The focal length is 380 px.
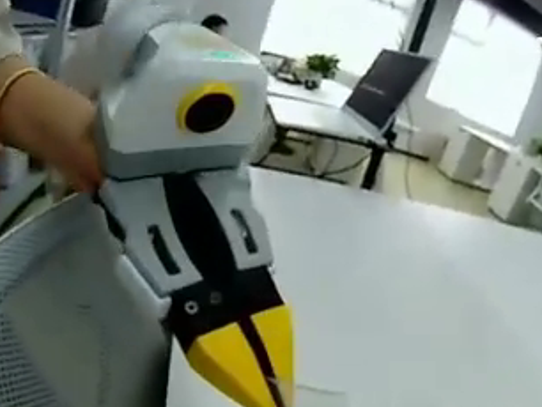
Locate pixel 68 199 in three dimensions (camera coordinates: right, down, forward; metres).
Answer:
(-0.143, -0.009, 0.237)

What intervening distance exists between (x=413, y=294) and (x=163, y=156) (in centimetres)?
42.3

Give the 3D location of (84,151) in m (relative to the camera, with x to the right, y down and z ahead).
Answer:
(-0.102, -0.032, 0.186)

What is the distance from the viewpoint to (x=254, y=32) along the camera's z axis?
4416 mm

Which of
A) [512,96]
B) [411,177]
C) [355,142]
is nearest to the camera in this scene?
[355,142]

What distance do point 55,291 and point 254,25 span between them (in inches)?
187.63

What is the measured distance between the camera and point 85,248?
25.4 cm

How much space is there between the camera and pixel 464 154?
4154 millimetres

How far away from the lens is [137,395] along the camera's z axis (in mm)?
267

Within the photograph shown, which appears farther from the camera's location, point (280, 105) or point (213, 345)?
point (280, 105)

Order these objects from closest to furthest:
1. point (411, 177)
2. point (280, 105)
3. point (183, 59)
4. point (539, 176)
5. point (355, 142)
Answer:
point (183, 59)
point (355, 142)
point (280, 105)
point (539, 176)
point (411, 177)

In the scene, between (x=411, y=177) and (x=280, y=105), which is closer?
(x=280, y=105)

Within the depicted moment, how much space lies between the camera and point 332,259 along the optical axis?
20.58 inches

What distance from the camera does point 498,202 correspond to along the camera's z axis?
342.0 centimetres

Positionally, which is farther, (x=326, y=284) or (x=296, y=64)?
(x=296, y=64)

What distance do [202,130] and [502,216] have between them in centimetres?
393.3

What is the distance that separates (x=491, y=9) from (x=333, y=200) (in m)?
5.188

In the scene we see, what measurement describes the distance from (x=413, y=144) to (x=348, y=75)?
128.6cm

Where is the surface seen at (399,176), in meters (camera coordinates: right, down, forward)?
(1.385, -0.326, 3.935)

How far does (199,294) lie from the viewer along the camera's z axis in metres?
0.157

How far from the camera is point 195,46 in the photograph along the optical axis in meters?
0.148

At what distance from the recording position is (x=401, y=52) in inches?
36.82

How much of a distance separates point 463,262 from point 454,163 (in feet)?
13.714
